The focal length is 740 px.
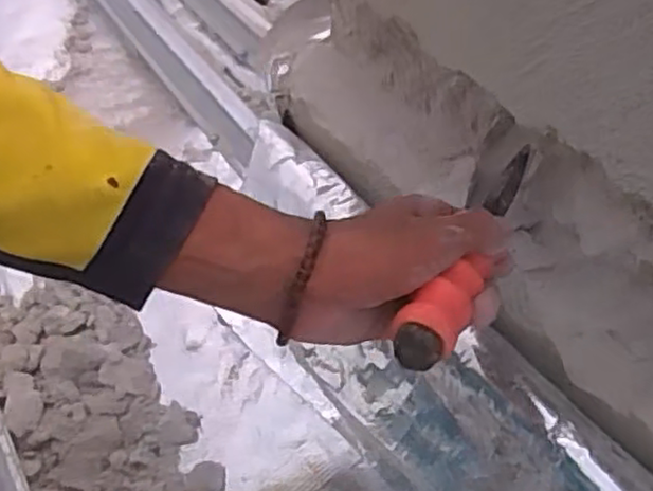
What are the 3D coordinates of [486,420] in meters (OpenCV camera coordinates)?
(0.097, 0.106, 0.434)

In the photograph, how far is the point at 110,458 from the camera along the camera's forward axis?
0.545 meters

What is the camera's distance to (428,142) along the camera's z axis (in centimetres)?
55.6

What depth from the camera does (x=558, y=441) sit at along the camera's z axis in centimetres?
38.6

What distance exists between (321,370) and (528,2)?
28.7 centimetres

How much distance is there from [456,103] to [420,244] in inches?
8.94

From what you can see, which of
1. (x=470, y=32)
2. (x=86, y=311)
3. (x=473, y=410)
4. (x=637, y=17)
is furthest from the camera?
(x=86, y=311)

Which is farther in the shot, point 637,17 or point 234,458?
point 234,458

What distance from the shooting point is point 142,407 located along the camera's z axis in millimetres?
567

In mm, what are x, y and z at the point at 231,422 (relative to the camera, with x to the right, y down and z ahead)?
(-70, 131, 543)

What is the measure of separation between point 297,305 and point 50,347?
34.8 centimetres

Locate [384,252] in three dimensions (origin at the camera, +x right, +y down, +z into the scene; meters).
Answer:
(0.027, 0.004, 0.339)

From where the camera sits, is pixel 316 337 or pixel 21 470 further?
pixel 21 470

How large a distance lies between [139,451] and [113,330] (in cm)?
10.8

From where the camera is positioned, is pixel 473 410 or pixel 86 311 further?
pixel 86 311

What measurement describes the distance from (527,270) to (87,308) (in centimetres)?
36.6

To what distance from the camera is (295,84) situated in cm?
67.3

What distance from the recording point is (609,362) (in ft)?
1.406

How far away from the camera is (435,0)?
421 mm

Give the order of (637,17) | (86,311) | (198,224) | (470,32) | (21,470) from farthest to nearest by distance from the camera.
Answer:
(86,311)
(21,470)
(470,32)
(198,224)
(637,17)

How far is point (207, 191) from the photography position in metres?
0.344

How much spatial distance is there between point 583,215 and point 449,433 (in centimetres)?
15.8

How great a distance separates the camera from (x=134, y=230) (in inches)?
13.43
